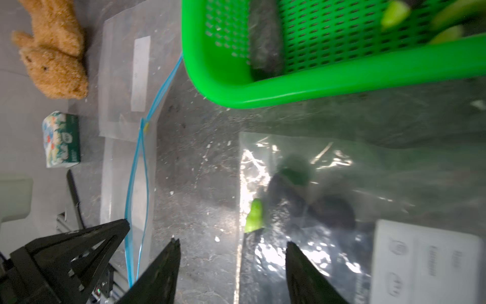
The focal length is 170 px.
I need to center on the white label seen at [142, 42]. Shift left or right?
left
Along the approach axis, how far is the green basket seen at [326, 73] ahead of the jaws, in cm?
~4.1 cm
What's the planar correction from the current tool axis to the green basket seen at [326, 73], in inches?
right by 2.0 in / up by 3.2 in
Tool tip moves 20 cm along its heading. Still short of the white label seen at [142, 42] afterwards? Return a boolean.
true
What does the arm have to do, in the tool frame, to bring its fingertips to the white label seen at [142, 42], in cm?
left by 18.9 cm / up by 12.0 cm / forward by 33.8 cm
